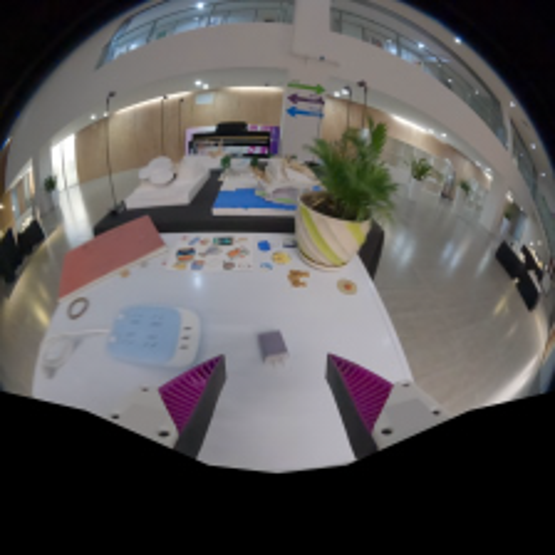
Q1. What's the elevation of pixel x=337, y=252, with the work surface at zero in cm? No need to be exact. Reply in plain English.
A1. Its height is 7 cm.

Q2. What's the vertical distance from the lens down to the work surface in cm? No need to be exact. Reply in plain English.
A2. It's 32 cm up.

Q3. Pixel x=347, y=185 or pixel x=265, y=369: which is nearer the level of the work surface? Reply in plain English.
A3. Pixel x=265, y=369 is lower.

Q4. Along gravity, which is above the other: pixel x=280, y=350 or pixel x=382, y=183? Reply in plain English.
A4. It's pixel x=382, y=183.

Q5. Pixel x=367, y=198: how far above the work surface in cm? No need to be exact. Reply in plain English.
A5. It's 20 cm up.

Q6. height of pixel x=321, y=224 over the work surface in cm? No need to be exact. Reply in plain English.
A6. Its height is 14 cm.

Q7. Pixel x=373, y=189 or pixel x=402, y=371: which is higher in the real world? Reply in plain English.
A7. Pixel x=373, y=189 is higher.

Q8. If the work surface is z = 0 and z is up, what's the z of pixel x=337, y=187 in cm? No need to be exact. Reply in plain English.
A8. It's 21 cm up.

